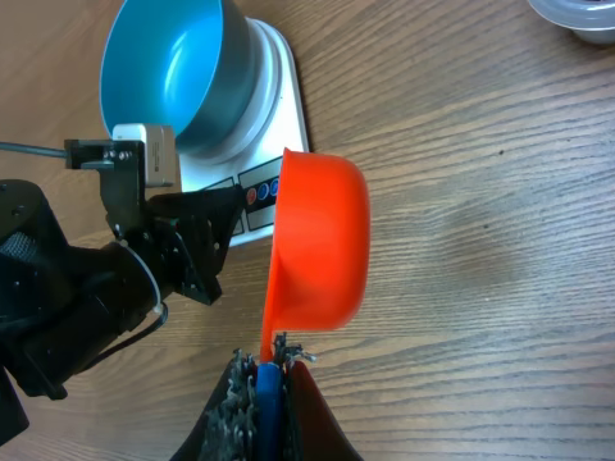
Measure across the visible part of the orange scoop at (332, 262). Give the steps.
True span ≈ 2.7 cm
Endpoints: (272, 256), (366, 266)
Span in pixels = √((366 - 272)² + (266 - 256)²) = 95 px
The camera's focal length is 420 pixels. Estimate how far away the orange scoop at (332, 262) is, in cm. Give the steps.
Distance = focal length · true span / span in pixels = 420 · 2.7 / 95 = 11.9 cm
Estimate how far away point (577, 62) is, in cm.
25.9
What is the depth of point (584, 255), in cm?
24.8
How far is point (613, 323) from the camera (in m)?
0.24
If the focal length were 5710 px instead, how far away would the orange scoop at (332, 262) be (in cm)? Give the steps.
Distance = focal length · true span / span in pixels = 5710 · 2.7 / 95 = 162.3 cm
